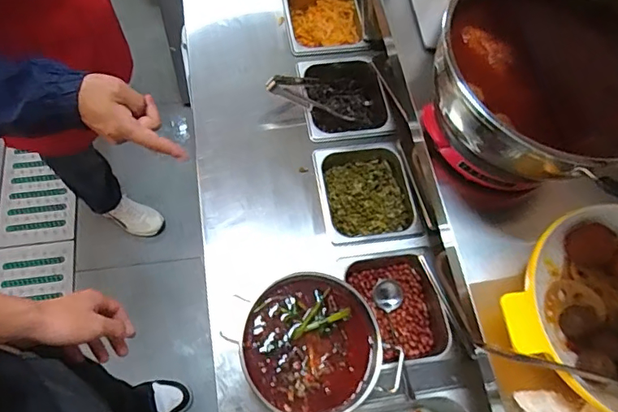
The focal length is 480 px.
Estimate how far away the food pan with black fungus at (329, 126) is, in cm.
90.1
